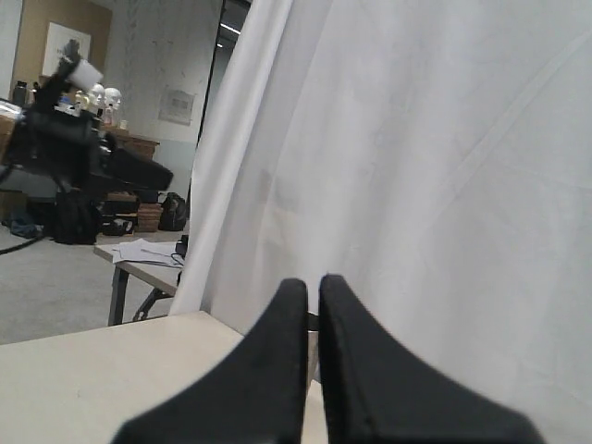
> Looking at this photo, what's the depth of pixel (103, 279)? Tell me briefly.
Close to 2.905 m.
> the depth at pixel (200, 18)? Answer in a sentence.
That's 4.657 m.
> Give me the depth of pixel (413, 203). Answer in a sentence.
I'd estimate 0.754 m.
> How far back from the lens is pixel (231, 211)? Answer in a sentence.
Its depth is about 1.009 m.
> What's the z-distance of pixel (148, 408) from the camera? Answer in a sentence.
It's about 0.656 m away.
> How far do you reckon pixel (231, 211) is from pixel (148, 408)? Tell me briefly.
Around 0.452 m.
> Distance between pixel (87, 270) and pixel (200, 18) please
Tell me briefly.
Estimated: 2.876 m.
